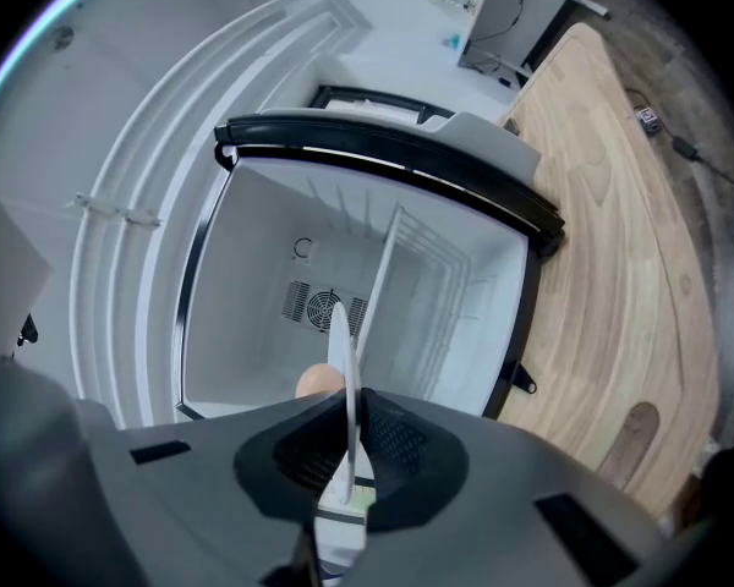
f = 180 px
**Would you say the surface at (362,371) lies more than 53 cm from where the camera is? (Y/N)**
N

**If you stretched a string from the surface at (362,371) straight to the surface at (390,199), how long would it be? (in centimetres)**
34.8 cm

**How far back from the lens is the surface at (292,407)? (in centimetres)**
7.3 cm

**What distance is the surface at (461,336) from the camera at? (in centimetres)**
29.7 cm

